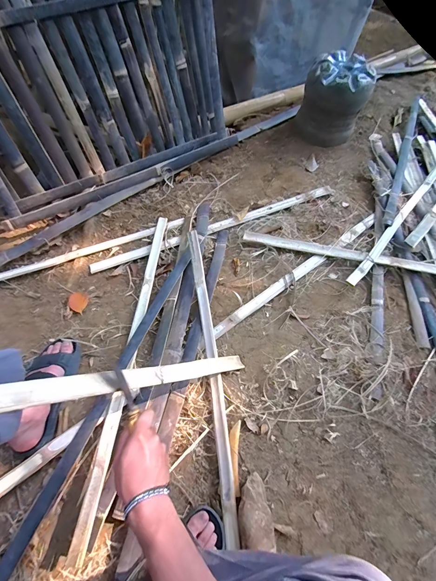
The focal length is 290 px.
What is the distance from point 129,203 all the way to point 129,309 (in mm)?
421

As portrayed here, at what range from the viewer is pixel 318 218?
3.342 ft

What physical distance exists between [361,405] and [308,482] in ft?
0.71

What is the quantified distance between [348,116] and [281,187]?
1.212 feet

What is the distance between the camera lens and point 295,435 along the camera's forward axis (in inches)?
26.42

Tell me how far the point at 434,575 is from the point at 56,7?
1599mm

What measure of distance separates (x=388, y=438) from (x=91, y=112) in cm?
124.1

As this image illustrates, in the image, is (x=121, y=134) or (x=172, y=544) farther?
(x=121, y=134)

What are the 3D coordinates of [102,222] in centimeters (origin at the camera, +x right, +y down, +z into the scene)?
(-40.0, -23.5, 99.5)

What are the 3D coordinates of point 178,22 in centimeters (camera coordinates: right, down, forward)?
(-12.7, -86.8, 93.2)

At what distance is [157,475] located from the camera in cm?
40.2

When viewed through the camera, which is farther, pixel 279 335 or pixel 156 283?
pixel 156 283

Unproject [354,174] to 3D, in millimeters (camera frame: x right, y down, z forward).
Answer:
(539, -460, 1138)

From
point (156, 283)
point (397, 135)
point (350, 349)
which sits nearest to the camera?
point (350, 349)

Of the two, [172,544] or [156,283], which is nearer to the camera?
[172,544]

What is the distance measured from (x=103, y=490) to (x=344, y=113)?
1371 millimetres

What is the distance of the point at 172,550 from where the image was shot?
0.33 m

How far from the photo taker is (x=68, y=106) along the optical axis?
0.91m

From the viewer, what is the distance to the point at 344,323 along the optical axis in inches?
30.99

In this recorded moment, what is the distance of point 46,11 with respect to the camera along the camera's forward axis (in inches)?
30.46

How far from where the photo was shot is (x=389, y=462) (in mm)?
653

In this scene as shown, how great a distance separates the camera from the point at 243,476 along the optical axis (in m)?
0.63

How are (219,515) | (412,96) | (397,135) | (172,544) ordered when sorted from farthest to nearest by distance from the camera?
(412,96), (397,135), (219,515), (172,544)
